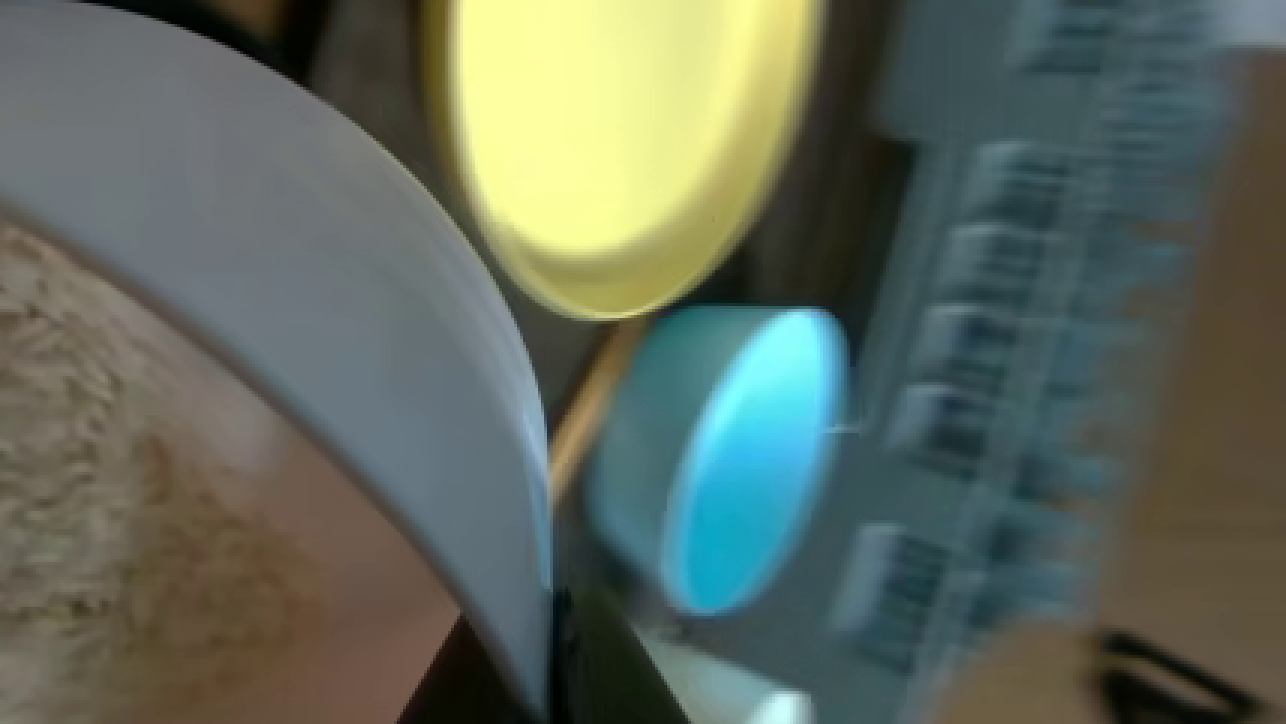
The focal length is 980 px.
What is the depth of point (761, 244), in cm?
42.3
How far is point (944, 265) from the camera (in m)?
0.460
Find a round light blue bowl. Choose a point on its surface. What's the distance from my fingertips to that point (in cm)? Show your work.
Where the fingertips would meet: pixel (521, 630), depth ≈ 9.5 cm
Round light blue bowl: pixel (725, 488), depth ≈ 40.8 cm
Ahead = object depth - fingertip depth = 40.8 - 9.5 = 31.3 cm
Right of the fingertips ≈ 8.2 cm
Down from the fingertips ≈ 5.1 cm
Total distance = sqrt(ahead^2 + right^2 + down^2) = sqrt(31.3^2 + 8.2^2 + 5.1^2) = 32.8 cm
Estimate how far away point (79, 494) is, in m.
0.131
